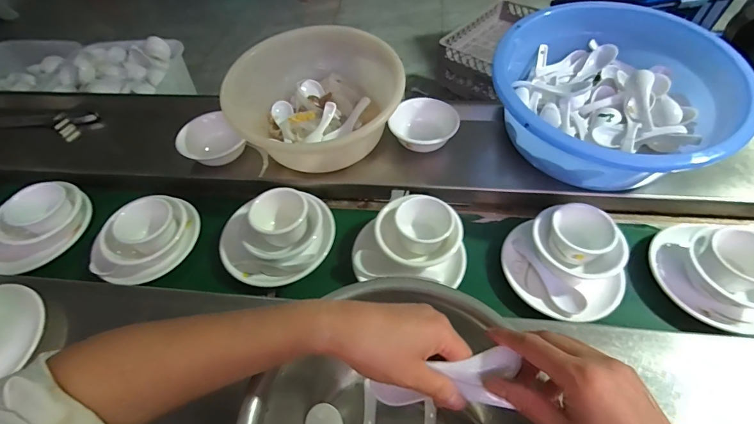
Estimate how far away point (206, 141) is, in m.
0.584
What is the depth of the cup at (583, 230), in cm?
48.6
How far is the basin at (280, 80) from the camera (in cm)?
60.4
